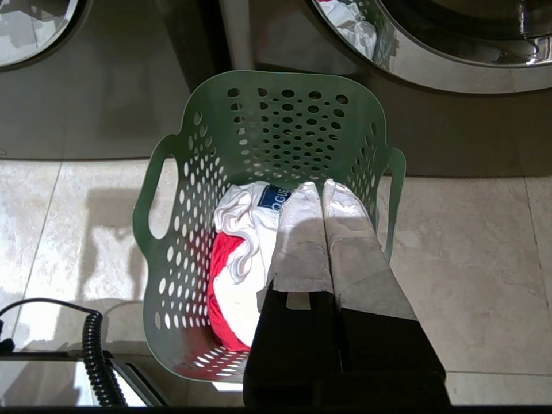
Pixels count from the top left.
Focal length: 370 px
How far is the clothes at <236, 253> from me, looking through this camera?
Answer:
about 62cm
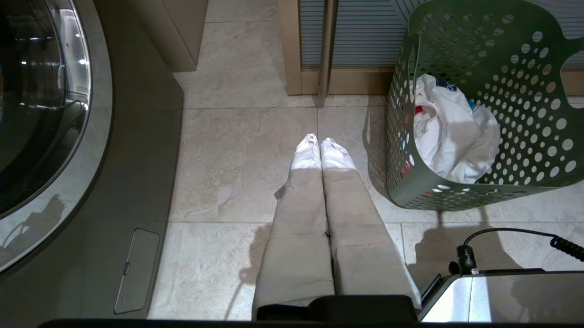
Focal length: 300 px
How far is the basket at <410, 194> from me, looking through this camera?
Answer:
about 60cm
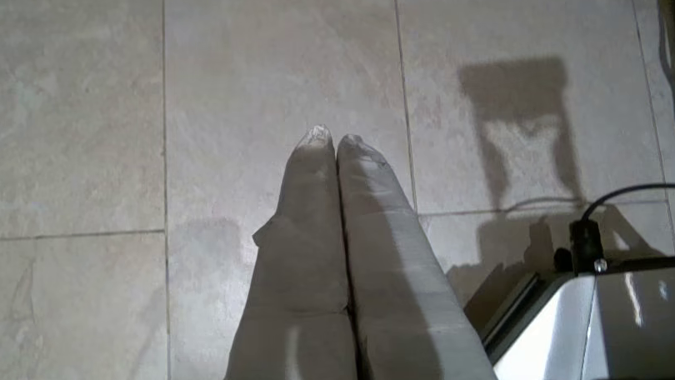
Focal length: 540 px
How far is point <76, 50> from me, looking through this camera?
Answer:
about 75cm
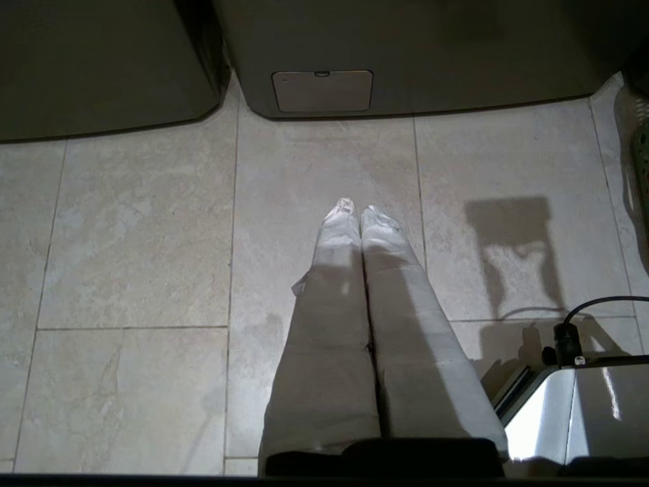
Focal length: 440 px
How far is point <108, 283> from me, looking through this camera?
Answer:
about 76cm
